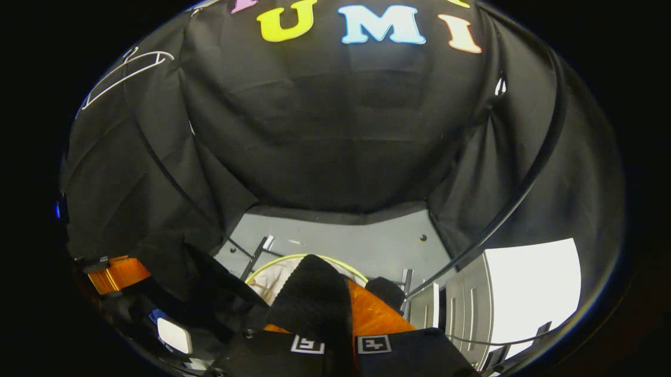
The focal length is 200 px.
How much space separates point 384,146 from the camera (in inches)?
33.41

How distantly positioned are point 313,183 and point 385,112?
553 millimetres

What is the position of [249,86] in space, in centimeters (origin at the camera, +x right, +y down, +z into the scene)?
(-39.0, -53.7, 68.6)

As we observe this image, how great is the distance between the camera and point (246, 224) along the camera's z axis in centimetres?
108.9

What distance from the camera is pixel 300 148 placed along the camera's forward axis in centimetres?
89.3

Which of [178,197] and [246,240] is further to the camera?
[246,240]

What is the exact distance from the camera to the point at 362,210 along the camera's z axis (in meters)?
1.149

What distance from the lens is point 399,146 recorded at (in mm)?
843

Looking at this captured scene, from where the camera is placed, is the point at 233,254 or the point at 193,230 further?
the point at 233,254

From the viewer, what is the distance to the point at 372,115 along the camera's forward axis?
75.7 centimetres

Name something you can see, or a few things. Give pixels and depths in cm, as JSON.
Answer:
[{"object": "pale-rimmed laundry hamper", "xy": [273, 272], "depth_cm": 48.4}]

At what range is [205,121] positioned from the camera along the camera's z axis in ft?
2.465

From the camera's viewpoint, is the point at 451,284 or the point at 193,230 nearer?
the point at 451,284

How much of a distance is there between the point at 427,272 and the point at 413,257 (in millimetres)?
128

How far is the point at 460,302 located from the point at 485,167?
722 millimetres

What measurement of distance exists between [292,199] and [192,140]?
71.7 centimetres

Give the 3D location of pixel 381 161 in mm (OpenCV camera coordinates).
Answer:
(224, -151, 906)

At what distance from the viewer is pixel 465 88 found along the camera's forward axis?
57.3 cm
